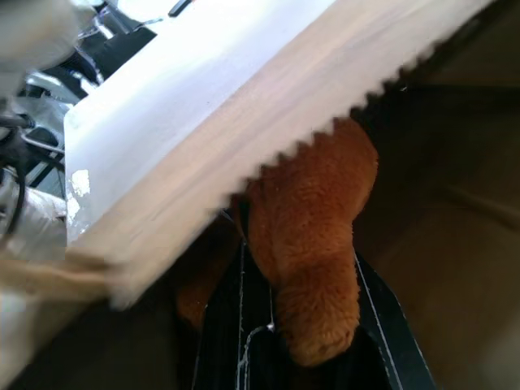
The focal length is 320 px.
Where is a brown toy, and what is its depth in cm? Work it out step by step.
Pixel: (305, 201)
Opposite edges: (249, 233), (352, 245)
Size in the image = √((352 - 249)² + (245 - 233)²) = 104 px
Actual size ≈ 2.2 cm
Depth = focal length · actual size / size in the image = 320 · 2.2 / 104 = 6.8 cm
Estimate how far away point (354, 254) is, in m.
0.070
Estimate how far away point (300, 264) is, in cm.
6.2
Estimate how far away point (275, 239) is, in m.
0.067
